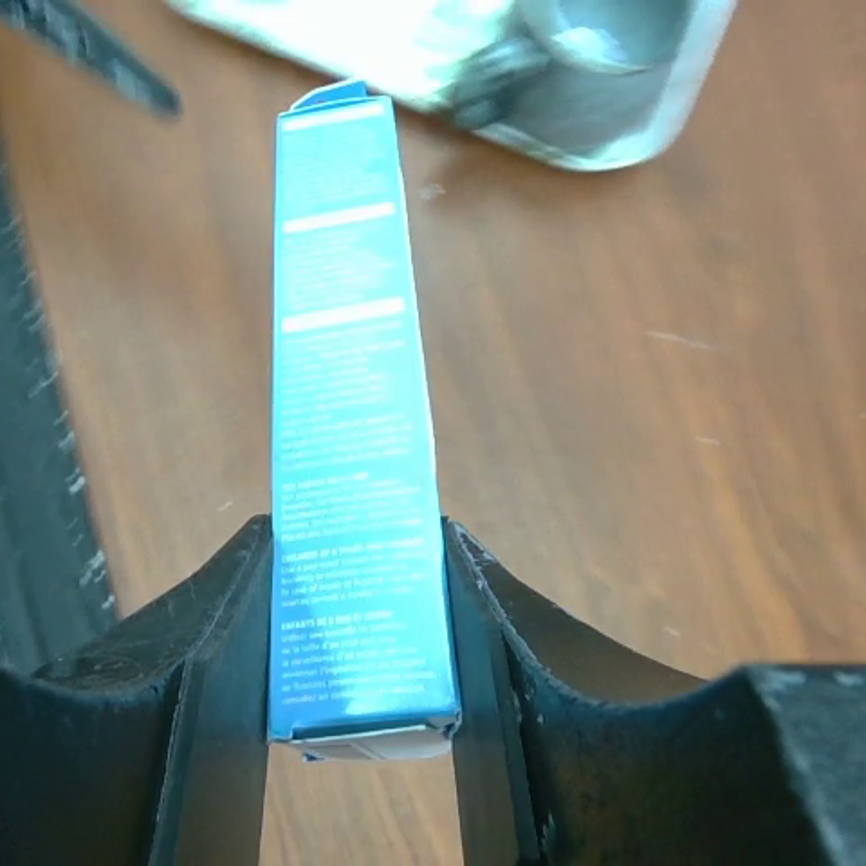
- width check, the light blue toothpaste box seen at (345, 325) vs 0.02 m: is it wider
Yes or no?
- Yes.
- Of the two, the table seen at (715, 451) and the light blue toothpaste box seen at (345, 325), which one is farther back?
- The table.
